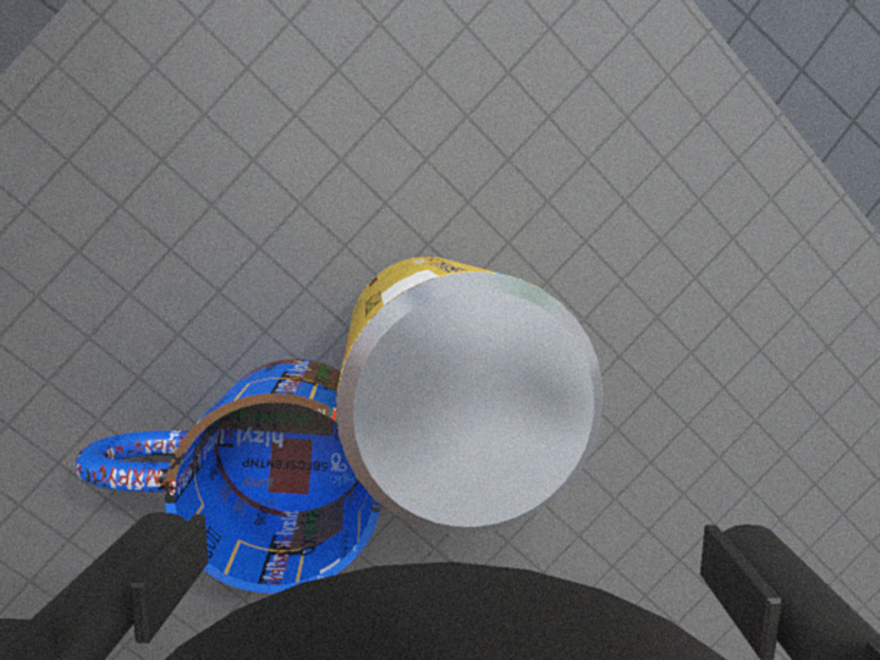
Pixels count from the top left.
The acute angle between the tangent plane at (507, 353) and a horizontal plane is 0°.
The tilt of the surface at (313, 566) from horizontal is 90°.
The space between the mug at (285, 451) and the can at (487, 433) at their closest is 5 millimeters.
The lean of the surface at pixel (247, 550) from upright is 0°.
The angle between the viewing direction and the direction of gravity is 11°.
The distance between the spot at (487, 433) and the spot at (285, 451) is 141 millimeters.
